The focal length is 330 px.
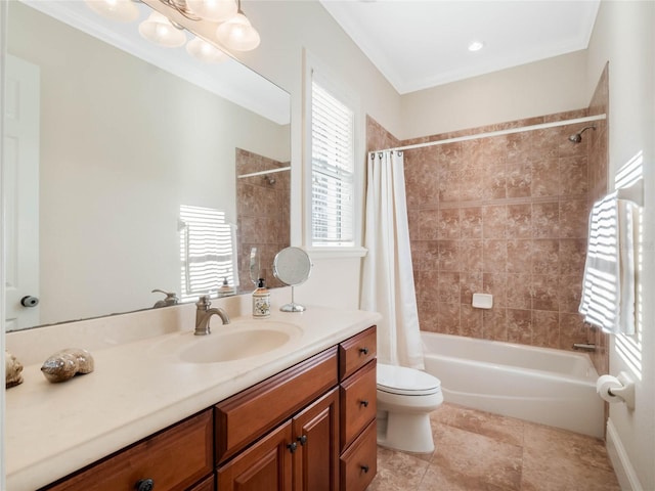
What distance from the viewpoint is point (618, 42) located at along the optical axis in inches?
67.3

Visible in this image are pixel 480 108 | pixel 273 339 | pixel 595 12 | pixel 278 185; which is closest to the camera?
pixel 273 339

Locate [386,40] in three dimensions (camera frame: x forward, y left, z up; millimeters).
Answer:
(2584, -467, 1627)

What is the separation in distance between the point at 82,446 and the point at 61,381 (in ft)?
1.03

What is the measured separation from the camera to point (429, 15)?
2.31 m

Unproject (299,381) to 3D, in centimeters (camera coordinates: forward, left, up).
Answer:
(101, 9, -42)

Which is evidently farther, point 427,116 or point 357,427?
point 427,116

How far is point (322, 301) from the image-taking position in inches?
82.2

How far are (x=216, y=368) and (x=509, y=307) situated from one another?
277cm

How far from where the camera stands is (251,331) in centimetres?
131

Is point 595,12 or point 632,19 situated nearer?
point 632,19

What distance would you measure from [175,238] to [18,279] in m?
0.47

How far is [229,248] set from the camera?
4.89 ft

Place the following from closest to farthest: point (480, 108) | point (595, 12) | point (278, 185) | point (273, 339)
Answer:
point (273, 339) < point (278, 185) < point (595, 12) < point (480, 108)

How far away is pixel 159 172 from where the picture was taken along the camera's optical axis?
47.4 inches

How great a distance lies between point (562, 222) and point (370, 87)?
1932mm

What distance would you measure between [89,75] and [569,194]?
315 centimetres

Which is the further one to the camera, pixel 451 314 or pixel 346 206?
pixel 451 314

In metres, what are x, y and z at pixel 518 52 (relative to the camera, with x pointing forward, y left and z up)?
(2.78, -1.63, 1.65)

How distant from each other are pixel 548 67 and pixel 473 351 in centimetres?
253

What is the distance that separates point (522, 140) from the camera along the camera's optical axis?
9.18ft

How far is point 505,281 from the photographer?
113 inches

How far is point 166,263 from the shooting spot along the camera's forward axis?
1.22 m
